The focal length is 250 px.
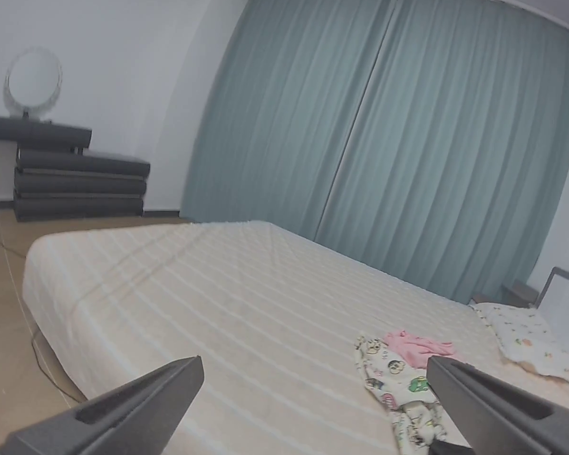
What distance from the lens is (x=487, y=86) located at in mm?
1317

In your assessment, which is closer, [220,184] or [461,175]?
[461,175]

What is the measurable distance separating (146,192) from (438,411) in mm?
2680

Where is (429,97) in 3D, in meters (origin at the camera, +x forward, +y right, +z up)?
(1.533, 1.056, 0.991)

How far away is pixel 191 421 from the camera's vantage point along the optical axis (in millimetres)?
320

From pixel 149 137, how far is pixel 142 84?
20.21 inches

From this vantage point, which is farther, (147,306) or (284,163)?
(284,163)

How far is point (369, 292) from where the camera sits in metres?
1.080

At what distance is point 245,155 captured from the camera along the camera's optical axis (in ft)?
7.494

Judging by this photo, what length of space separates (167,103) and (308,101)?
1.325 metres

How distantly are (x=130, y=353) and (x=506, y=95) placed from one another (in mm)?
2428

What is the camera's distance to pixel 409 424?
0.351m

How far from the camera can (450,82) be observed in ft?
4.747

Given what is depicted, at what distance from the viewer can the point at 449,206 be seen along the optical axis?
1535 mm

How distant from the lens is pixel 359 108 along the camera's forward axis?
1.788 metres

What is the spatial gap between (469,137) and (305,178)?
131.1 cm

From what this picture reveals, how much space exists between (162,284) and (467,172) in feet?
6.267

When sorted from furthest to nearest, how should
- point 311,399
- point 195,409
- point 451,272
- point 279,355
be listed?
point 451,272 > point 279,355 > point 311,399 > point 195,409

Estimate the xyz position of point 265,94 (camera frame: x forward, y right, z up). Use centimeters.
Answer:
(215.5, -19.1, 123.1)

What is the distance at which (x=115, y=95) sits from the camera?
1.882 m

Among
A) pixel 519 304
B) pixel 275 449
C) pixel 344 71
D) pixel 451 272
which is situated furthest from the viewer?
pixel 344 71

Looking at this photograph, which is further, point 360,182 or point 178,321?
point 360,182

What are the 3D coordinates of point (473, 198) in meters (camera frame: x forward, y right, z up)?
(1.451, 1.333, 0.222)
